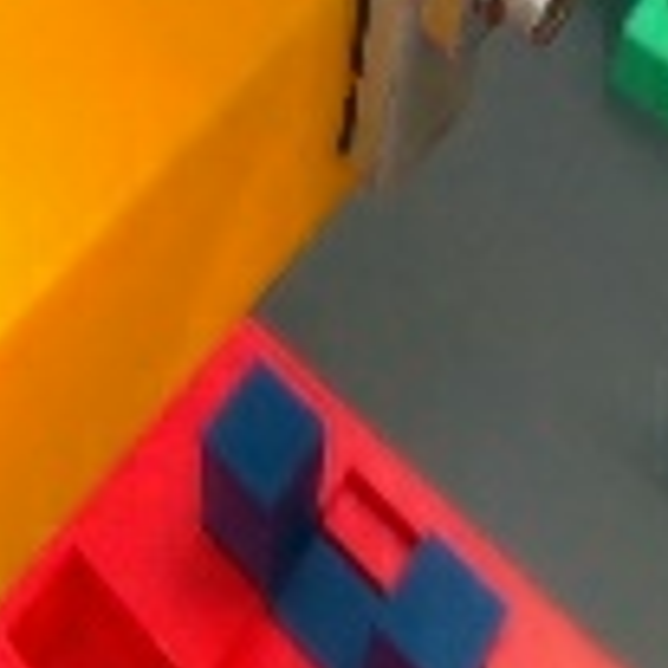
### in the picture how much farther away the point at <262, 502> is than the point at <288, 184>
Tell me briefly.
The point at <262, 502> is 176 millimetres farther back.

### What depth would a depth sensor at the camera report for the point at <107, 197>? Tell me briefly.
The depth is 112 millimetres.

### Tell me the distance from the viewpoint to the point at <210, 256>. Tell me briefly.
The point at <210, 256> sits about 136 millimetres away.

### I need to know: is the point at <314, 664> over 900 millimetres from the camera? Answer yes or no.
no

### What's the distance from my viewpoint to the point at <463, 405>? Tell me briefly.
Around 466 millimetres.

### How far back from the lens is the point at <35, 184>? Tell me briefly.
Close to 112 millimetres.

